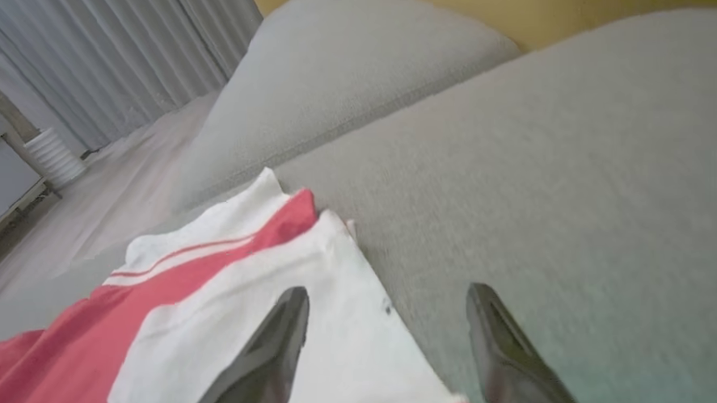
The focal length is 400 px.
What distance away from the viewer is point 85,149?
365.9cm

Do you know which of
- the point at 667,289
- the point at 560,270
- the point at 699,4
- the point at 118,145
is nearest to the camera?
the point at 667,289

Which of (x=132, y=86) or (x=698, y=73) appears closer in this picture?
(x=698, y=73)

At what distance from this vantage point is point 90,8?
3.224 meters

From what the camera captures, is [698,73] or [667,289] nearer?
[667,289]

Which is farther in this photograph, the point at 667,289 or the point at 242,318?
the point at 242,318

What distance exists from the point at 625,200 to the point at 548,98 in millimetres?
119

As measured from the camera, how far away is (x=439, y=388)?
128 mm

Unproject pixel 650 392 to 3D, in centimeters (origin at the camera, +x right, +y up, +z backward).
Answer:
(8.6, -5.6, -10.4)

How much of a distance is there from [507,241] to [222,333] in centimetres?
13.3

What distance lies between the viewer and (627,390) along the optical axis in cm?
10.7

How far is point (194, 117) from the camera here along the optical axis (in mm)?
2919

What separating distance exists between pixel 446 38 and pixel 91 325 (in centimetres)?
53.7

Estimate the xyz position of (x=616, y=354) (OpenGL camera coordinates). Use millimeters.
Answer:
(82, -48, -116)

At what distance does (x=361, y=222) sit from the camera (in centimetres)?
22.8

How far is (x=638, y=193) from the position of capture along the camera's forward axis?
16.5cm

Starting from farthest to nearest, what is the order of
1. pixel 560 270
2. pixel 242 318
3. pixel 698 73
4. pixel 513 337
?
pixel 698 73
pixel 242 318
pixel 560 270
pixel 513 337

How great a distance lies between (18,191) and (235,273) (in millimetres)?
2975

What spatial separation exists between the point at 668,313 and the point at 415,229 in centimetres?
11.3

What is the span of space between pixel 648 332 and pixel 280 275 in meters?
0.152

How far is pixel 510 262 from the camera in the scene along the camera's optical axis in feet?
0.530

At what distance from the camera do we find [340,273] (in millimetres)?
188

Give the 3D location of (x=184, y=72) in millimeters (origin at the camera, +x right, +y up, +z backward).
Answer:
(-1403, 1030, -3502)
